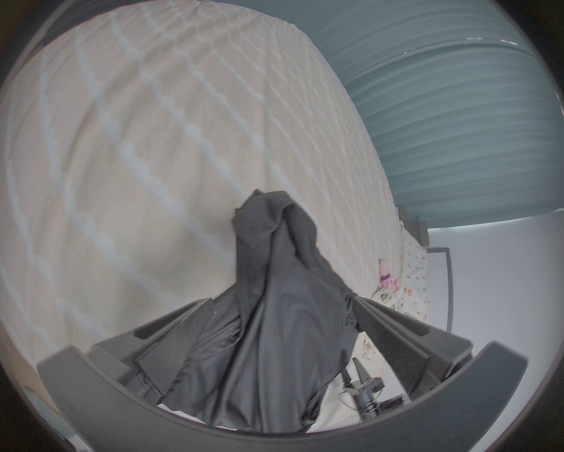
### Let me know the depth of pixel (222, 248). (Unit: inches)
6.6 inches

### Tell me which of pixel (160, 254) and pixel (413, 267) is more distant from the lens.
Pixel (413, 267)

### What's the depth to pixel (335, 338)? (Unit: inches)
11.9 inches

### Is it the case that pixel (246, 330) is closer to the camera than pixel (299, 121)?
Yes

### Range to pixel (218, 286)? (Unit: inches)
6.3 inches

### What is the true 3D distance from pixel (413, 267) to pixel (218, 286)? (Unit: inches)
52.6 inches

